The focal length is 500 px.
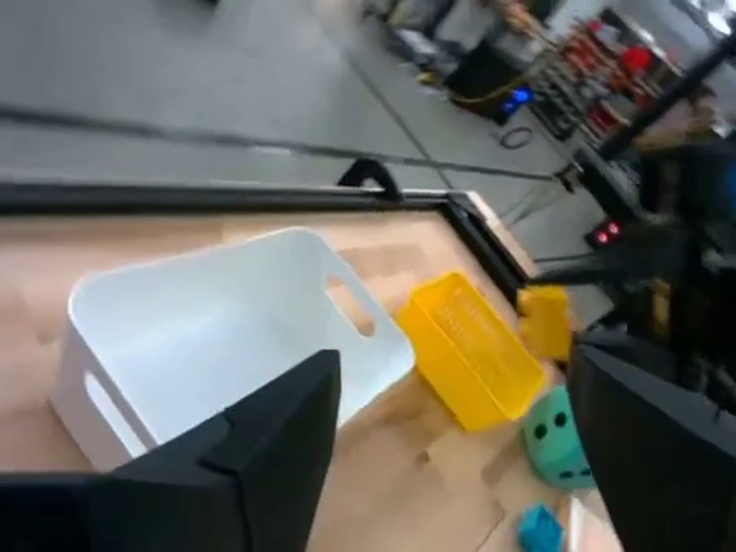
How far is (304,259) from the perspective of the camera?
0.398m

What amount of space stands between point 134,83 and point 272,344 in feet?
7.054

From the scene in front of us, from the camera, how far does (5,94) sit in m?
1.727

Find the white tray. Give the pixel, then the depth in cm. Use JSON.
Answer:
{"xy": [207, 345], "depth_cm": 36.7}

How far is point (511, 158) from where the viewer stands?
4841 millimetres

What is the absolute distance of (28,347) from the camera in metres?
0.304

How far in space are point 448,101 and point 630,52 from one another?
1709 mm

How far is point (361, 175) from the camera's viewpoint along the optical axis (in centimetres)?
66.5

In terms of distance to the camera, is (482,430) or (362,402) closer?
(362,402)

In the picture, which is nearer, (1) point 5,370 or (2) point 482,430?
(1) point 5,370

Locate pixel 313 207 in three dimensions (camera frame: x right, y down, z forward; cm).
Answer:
(-5.9, -7.5, 55.9)

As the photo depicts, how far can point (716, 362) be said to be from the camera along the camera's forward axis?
10.25 inches

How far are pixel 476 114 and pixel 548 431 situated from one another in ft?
16.398

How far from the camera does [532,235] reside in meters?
3.488

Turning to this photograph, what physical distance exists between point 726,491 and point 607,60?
529.8cm

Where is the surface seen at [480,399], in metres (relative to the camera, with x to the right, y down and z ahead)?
(0.104, 0.113, 0.448)

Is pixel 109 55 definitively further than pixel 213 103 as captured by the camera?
No

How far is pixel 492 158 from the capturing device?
14.734 feet
